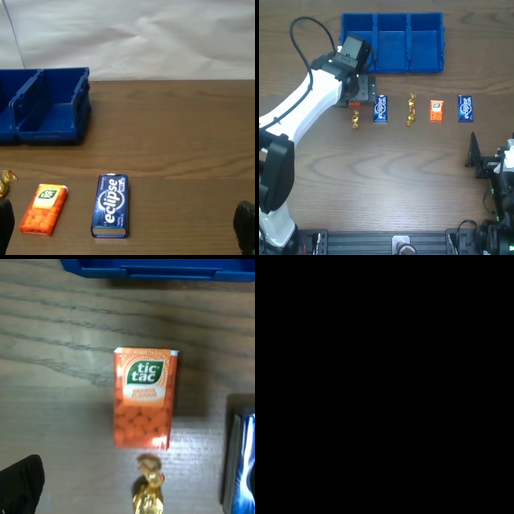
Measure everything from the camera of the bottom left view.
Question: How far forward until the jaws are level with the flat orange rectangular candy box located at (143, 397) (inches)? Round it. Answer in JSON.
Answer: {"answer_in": 2}

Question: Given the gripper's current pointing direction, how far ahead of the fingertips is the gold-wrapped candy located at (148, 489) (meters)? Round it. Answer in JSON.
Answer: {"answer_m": 0.04}

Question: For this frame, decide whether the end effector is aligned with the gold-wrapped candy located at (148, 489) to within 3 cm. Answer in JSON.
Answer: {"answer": false}

